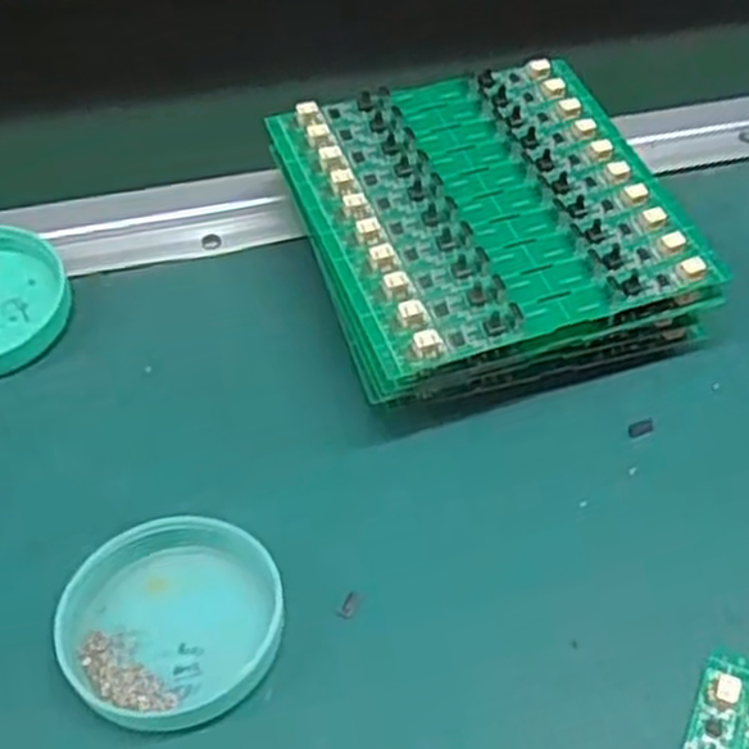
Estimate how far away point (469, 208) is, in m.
0.371
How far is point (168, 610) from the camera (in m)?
0.298
